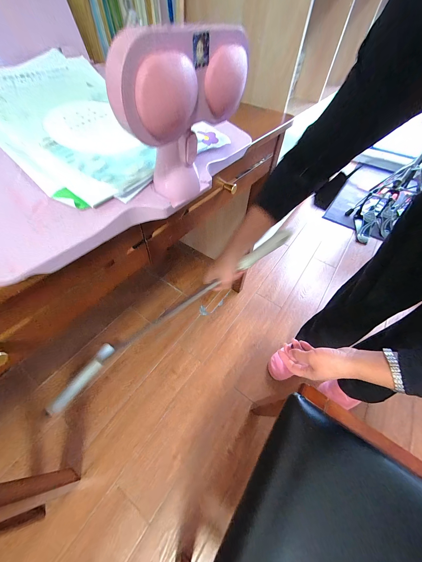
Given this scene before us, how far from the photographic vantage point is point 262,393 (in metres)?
0.795

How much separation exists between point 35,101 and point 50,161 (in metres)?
0.128

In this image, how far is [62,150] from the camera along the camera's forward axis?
10.62 inches

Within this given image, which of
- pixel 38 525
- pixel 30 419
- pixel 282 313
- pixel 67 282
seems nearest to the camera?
pixel 67 282

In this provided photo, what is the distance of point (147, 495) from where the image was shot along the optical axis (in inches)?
25.03

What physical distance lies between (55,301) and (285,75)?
0.682m

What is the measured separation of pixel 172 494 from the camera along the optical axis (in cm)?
64.0

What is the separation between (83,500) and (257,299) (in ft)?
3.090

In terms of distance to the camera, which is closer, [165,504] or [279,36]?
[279,36]

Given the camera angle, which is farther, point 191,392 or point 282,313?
point 282,313

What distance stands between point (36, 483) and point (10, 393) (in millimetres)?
377

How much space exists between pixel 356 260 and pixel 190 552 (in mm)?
1391

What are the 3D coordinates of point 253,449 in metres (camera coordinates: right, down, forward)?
(0.142, 0.562, 0.694)

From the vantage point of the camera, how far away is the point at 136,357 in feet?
2.844

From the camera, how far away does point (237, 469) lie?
66.4 cm

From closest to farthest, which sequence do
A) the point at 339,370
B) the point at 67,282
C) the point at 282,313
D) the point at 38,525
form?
the point at 67,282 < the point at 339,370 < the point at 38,525 < the point at 282,313

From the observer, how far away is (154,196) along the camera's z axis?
271 mm

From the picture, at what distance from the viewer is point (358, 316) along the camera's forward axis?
0.584 m

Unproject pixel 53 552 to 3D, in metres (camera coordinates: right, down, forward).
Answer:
(-0.419, 0.724, 0.556)

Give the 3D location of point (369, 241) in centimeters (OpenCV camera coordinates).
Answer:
(97.9, -24.8, 129.3)

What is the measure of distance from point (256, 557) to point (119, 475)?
53.8 centimetres

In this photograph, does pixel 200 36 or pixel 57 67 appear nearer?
pixel 200 36

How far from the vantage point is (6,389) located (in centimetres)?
71.7
